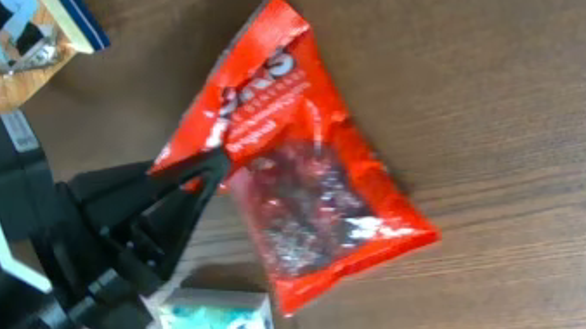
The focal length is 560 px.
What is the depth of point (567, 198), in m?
0.31
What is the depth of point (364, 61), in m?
0.32
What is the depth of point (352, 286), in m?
0.37
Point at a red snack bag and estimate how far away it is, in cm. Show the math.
Pixel: (333, 220)
Edge pixels: (215, 69), (344, 276)
Apparent span = √((344 − 215)² + (276 − 69)²) = 244 px
Real span ≈ 14.2 cm
Depth = focal length × real span / apparent span = 560 × 14.2 / 244 = 32.6 cm
